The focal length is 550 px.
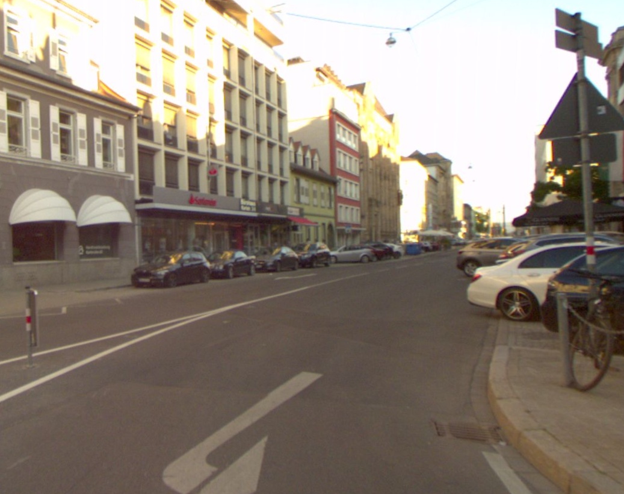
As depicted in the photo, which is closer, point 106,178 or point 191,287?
point 191,287

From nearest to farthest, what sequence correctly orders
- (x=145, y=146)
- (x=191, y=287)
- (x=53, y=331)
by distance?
(x=53, y=331), (x=191, y=287), (x=145, y=146)

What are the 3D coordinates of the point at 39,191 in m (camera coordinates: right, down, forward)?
(-10.43, -2.22, 19.37)

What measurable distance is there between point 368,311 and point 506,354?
18.0 ft

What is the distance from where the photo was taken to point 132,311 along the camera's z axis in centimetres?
1408

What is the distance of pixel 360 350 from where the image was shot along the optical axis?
30.5ft

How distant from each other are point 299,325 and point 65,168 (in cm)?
1464

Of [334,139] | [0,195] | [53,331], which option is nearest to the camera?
[53,331]

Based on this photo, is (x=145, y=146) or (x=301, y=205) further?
(x=301, y=205)

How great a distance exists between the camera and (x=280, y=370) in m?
7.65

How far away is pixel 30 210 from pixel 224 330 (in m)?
11.8

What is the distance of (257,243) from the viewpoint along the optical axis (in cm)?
4192

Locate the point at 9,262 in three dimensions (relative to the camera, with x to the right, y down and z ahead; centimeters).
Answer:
(-1094, 54, 1800)

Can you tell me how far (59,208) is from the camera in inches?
749

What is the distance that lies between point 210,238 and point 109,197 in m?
12.9

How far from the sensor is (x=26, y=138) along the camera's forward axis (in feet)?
63.0

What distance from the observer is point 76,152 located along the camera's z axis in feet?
72.3

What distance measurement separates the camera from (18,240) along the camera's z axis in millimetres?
22269

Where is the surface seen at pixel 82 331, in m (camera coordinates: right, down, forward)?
(-4.67, 1.74, 10.55)

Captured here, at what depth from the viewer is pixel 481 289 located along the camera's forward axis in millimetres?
12778

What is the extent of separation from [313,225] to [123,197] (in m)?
22.7

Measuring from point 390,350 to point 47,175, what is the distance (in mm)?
16424

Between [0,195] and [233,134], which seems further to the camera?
[233,134]
